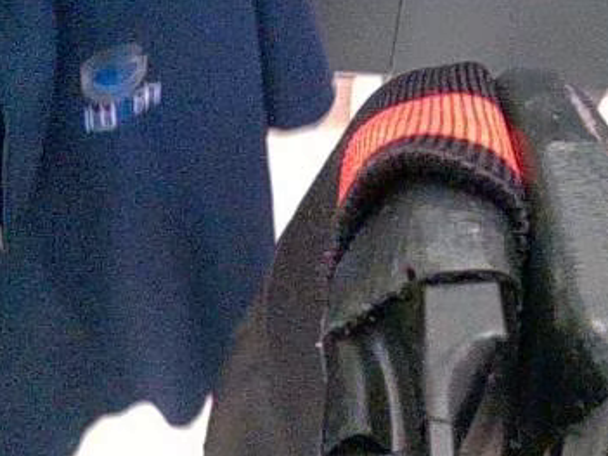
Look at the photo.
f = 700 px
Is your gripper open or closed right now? It looks closed, with ribbed black and red fabric at its fingers.
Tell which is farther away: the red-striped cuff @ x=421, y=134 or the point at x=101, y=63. Between the red-striped cuff @ x=421, y=134 and the point at x=101, y=63, the one lying at greater depth is the point at x=101, y=63.
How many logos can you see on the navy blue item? One logo
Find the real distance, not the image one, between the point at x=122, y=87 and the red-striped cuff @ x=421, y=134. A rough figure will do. The distance of the point at x=122, y=87 from the red-striped cuff @ x=421, y=134 is about 0.31 metres.
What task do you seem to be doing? Handling clothes
